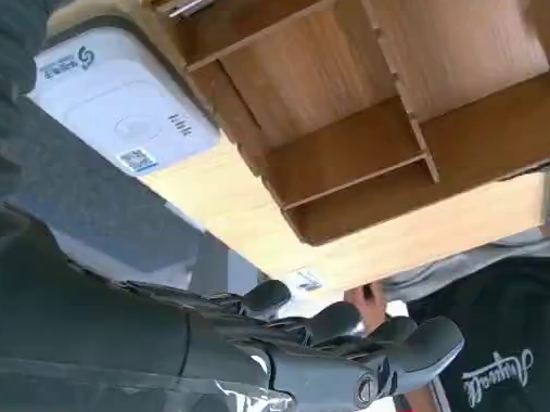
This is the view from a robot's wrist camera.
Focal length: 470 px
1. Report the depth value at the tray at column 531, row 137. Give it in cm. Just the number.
25.9
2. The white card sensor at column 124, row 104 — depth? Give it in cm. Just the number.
32.8
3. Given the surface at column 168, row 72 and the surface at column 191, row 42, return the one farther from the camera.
surface at column 168, row 72
